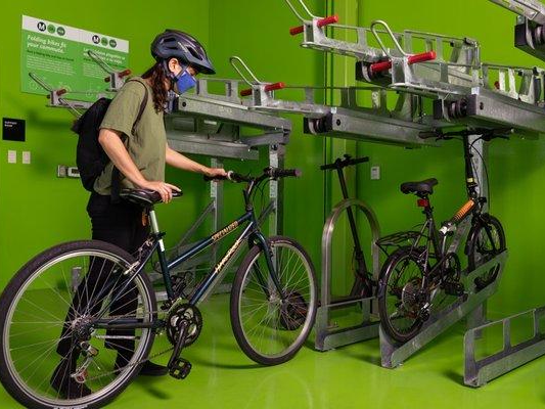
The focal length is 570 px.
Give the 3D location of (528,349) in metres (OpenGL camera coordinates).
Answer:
(1.27, -0.72, -2.84)

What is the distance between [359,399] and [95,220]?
1.32 meters

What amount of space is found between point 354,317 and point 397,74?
1.97 meters

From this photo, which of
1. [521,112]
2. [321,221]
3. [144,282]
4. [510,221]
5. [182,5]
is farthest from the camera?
[182,5]

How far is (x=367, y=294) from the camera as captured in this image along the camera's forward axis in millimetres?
3697

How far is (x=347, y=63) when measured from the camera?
4625 mm

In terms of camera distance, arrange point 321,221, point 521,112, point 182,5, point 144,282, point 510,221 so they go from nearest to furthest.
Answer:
1. point 144,282
2. point 521,112
3. point 510,221
4. point 321,221
5. point 182,5

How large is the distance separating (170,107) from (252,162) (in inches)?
90.0

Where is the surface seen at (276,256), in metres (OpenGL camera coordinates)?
(0.02, -0.26, -2.88)

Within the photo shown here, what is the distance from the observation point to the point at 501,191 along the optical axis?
154 inches

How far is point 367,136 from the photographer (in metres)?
3.26

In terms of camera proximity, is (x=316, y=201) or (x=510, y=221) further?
(x=316, y=201)

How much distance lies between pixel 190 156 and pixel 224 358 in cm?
289

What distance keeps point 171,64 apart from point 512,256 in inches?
106

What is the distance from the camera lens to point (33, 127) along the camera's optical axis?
4.91 m

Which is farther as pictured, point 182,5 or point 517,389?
point 182,5

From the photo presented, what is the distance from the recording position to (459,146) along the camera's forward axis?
406cm

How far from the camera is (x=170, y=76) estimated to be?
238 cm

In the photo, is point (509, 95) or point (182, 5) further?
point (182, 5)

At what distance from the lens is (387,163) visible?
4482 millimetres

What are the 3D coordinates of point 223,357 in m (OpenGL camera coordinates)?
(-0.25, -0.79, -2.93)

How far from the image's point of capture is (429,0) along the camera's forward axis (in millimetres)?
4238

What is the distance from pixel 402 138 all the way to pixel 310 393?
1670 millimetres
